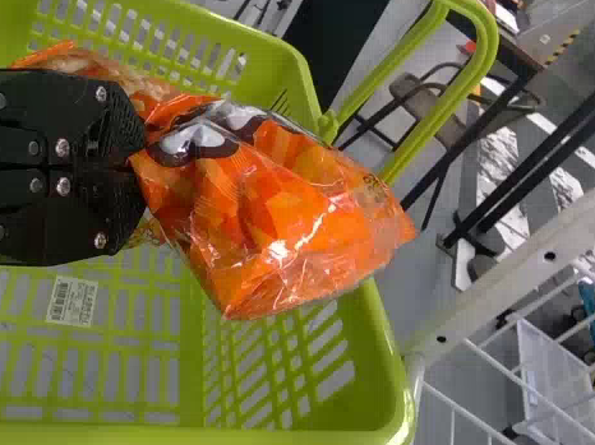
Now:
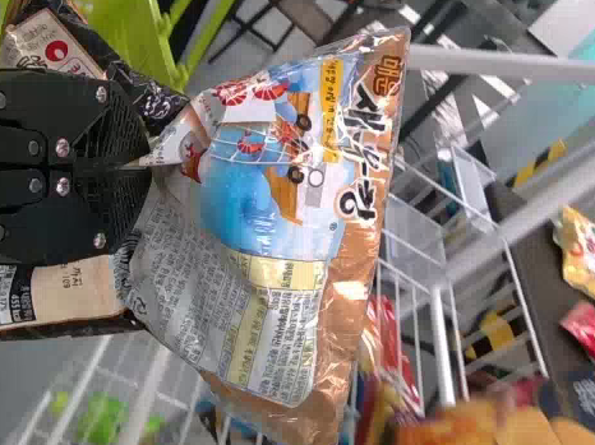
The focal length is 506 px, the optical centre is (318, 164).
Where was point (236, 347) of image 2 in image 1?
out of view
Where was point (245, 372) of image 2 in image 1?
out of view
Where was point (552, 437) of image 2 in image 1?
out of view
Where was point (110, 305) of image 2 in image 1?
out of view
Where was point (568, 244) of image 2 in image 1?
out of view
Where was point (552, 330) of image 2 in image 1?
out of view
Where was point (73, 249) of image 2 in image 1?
on the gripper
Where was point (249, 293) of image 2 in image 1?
out of view
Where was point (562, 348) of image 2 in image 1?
out of view
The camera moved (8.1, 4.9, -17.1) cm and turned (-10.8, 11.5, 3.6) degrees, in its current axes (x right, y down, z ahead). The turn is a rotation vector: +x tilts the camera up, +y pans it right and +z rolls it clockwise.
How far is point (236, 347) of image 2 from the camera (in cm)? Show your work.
Same point in image 1: out of view, so can't triangulate
Depth ≈ 13.9 cm
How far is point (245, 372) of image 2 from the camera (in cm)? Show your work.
Same point in image 1: out of view, so can't triangulate
Depth ≈ 13.7 cm
